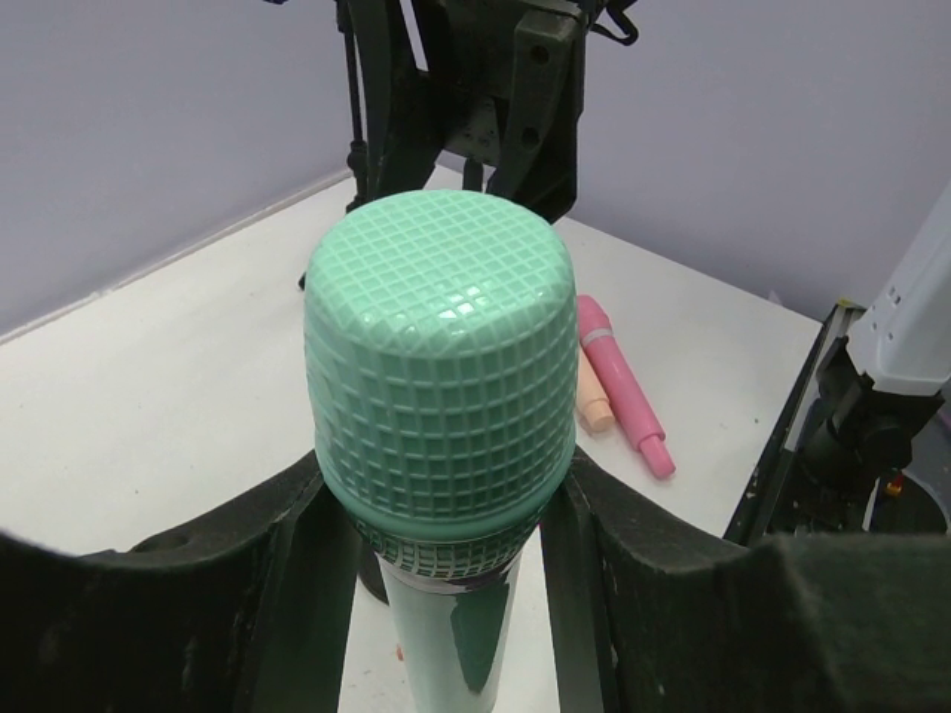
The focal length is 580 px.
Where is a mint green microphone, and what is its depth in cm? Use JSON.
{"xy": [440, 326], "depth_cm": 7.0}
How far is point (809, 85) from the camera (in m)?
0.648
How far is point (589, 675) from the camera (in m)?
0.082
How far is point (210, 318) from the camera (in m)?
0.667
